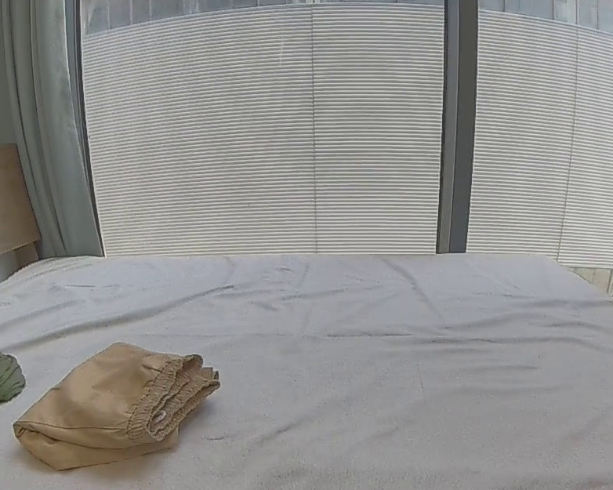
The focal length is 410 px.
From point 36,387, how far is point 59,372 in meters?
0.055

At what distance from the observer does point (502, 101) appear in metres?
1.319

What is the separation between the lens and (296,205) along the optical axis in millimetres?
1535

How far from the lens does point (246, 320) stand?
0.852 m

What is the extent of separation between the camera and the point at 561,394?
0.527m

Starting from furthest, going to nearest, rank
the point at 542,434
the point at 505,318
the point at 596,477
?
the point at 505,318
the point at 542,434
the point at 596,477

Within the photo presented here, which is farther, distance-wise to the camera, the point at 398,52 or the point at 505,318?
the point at 398,52

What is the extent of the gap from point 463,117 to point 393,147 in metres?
0.278

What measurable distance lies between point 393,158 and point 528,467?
1.250m

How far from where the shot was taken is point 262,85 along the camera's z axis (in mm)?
1482

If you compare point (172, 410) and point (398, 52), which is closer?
point (172, 410)

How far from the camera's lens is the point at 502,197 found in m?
1.381

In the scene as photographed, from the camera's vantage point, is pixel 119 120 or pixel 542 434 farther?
pixel 119 120

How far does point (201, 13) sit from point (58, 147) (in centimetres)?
70.8

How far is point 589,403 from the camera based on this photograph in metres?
0.496

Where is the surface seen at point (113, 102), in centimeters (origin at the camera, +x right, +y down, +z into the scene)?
(-75.4, -57.9, 152.6)

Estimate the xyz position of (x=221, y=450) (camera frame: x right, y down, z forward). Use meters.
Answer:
(-0.110, 0.249, 0.455)

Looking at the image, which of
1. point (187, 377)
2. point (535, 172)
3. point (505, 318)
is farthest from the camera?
point (535, 172)

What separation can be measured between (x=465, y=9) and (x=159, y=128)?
3.797ft

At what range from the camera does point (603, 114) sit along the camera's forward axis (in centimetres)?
126.9

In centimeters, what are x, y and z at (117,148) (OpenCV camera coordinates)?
(-74.1, -39.8, 155.5)

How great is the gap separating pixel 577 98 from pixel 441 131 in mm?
515

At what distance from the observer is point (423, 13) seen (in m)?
1.390
